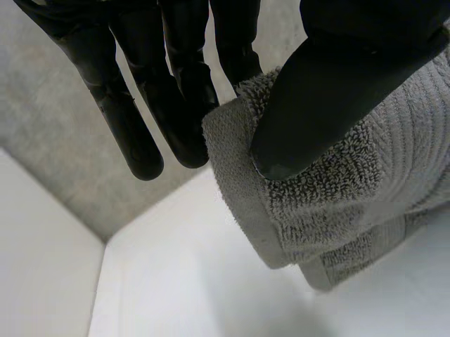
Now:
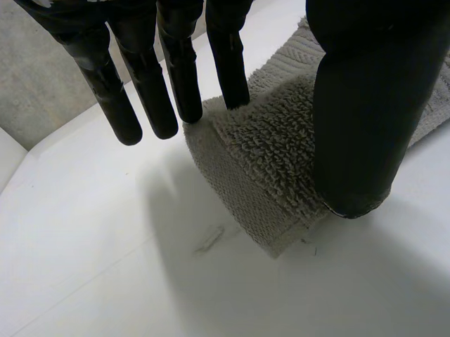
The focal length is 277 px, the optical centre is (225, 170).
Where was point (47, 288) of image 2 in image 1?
out of view
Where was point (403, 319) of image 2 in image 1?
out of view
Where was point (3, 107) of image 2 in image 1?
[89, 209]
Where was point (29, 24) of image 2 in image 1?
[114, 147]
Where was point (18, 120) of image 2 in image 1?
[98, 219]
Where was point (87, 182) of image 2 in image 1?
[187, 328]
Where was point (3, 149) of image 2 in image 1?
[90, 249]
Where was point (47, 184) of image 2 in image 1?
[145, 311]
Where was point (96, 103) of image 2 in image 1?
[161, 201]
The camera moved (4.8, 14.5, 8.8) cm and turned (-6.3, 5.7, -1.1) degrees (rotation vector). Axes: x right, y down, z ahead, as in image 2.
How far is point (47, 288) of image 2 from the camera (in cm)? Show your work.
Same point in image 1: out of view, so can't triangulate
Depth by eye ≈ 16.7 cm
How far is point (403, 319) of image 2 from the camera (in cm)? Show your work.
Same point in image 1: out of view, so can't triangulate
Depth by eye ≈ 7.5 cm
